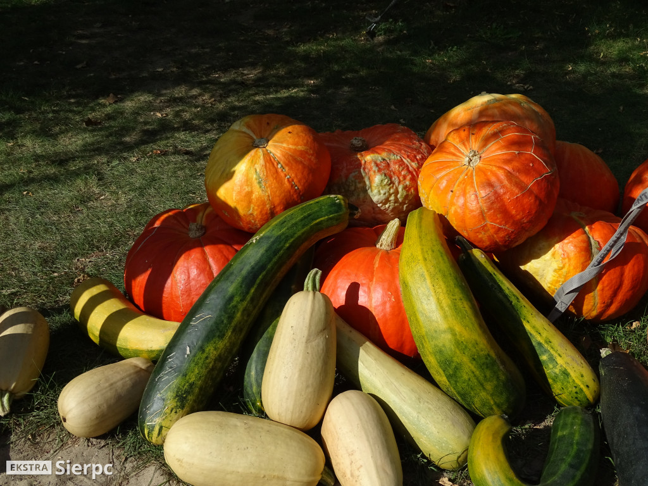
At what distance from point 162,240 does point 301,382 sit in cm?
160

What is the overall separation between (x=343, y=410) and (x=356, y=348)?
16.2 inches

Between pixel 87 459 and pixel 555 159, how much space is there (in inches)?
141

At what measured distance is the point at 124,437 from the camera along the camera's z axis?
9.18ft

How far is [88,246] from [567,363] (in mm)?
3811

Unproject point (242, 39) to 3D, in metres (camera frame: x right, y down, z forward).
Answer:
(-1.44, -3.57, 9.14)

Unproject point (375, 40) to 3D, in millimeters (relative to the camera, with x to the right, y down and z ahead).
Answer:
(862, -3380, 8711)

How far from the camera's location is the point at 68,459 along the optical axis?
2.72 m

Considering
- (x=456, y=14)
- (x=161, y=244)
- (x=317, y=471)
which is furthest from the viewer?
(x=456, y=14)

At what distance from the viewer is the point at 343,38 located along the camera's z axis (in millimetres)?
8906

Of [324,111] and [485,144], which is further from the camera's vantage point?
[324,111]

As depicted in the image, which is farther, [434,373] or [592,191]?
[592,191]

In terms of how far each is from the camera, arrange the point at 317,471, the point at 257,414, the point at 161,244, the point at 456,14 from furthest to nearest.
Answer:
1. the point at 456,14
2. the point at 161,244
3. the point at 257,414
4. the point at 317,471

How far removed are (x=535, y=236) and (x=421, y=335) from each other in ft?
3.77

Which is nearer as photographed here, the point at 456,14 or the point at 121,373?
the point at 121,373

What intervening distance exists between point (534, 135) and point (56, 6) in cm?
1022

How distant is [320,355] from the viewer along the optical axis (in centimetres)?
252

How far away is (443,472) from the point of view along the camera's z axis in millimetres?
2570

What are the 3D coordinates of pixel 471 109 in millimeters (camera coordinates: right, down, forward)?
(1148, -1039, 4047)

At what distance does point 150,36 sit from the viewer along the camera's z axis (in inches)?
362

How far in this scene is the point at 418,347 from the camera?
2.73 meters

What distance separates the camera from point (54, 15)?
967 centimetres

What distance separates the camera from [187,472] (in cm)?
231
